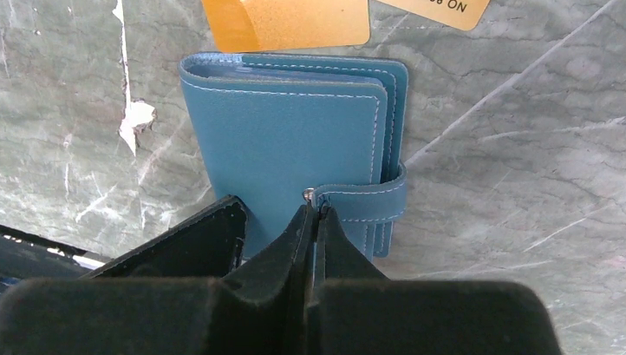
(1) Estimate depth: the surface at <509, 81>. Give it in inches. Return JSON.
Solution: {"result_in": 4.8}
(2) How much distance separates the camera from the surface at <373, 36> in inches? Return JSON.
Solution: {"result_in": 4.8}
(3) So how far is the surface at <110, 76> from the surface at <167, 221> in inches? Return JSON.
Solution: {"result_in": 3.4}
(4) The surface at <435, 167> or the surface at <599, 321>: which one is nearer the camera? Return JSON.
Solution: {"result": "surface at <435, 167>"}
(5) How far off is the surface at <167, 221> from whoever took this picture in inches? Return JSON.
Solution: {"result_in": 8.3}
